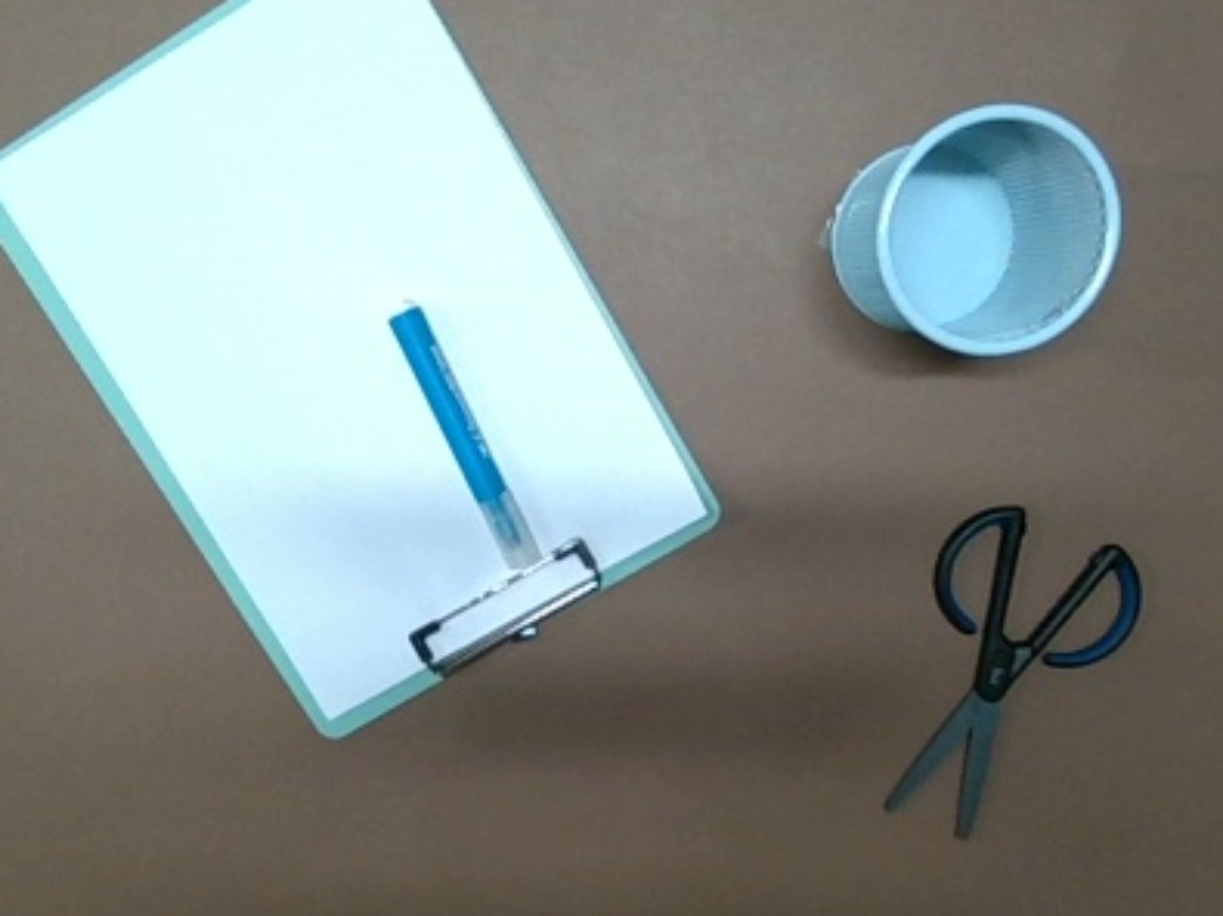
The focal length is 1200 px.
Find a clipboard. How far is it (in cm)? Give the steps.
Pixel: (298, 168)
Endpoints: (168, 41), (513, 635)
Span in pixels = sqrt((513 - 168)^2 + (635 - 41)^2) = 687 px
True span ≈ 30.8 cm
Distance from the camera = focal length * true span / span in pixels = 1200 * 30.8 / 687 = 53.8 cm
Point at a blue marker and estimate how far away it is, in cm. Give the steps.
Pixel: (416, 338)
Endpoints: (402, 315), (528, 566)
Span in pixels = sqrt((528 - 402)^2 + (566 - 315)^2) = 281 px
True span ≈ 12.9 cm
Distance from the camera = focal length * true span / span in pixels = 1200 * 12.9 / 281 = 55.1 cm
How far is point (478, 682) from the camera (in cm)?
58.1
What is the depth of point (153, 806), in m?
0.597
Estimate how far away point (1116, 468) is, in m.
0.554
